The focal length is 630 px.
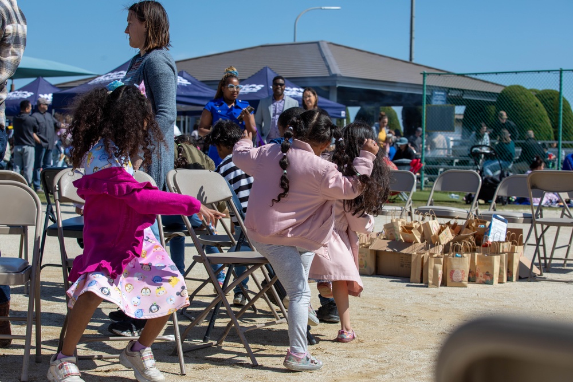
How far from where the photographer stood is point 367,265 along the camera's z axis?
616 cm

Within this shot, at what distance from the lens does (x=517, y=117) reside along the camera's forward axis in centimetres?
1447

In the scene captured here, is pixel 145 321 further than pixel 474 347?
Yes

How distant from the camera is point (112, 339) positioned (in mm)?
3264

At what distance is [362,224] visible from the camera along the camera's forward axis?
4.09 metres

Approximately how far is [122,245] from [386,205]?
390 inches

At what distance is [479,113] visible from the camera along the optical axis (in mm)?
15047

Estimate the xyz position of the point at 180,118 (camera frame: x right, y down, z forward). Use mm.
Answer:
(-3784, -2591, 22484)

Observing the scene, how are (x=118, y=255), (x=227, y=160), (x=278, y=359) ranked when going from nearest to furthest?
(x=118, y=255)
(x=278, y=359)
(x=227, y=160)

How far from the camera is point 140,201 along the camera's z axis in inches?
112

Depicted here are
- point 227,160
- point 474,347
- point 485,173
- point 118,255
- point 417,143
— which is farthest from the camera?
point 417,143

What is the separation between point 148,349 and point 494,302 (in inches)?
116

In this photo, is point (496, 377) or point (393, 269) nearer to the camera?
point (496, 377)

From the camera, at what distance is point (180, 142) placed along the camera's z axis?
5.73m

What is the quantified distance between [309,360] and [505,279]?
3.10m

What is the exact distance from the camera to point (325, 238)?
343 centimetres

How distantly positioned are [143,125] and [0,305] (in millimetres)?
1372

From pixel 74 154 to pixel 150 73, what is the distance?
1027 mm

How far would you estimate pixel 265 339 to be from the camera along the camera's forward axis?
3.98m

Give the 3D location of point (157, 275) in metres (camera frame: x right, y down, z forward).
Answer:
(-0.61, 0.40, 2.99)

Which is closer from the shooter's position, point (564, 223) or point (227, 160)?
point (227, 160)

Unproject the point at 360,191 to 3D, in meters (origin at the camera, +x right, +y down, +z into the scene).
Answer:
(0.40, 0.00, 3.43)

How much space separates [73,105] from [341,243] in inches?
71.4
